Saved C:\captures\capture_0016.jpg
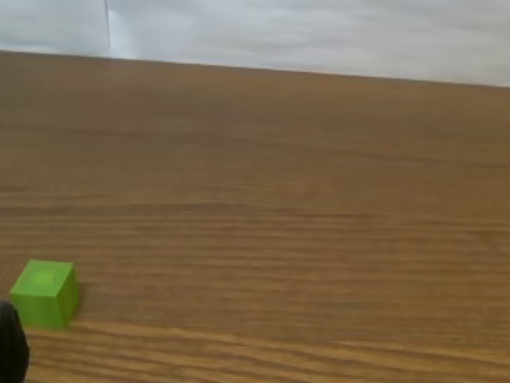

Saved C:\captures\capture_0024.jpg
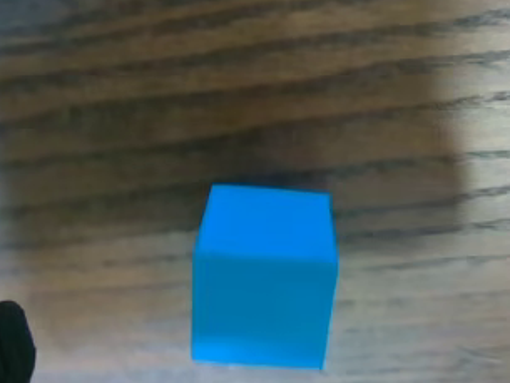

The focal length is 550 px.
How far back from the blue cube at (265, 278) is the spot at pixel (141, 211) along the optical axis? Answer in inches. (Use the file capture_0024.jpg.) About 1.0 inches
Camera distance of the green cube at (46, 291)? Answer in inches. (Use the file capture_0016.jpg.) About 12.3 inches
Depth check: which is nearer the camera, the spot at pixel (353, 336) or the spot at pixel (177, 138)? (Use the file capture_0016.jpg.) The spot at pixel (353, 336)
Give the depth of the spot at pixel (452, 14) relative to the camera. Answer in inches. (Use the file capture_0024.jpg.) About 4.0 inches
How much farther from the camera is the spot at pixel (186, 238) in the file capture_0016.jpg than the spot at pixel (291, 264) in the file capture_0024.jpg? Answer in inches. 11.5 inches
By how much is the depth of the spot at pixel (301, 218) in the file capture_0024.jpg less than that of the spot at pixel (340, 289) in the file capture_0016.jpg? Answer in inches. 9.5 inches
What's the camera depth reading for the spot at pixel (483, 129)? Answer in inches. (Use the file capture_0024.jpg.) About 4.3 inches
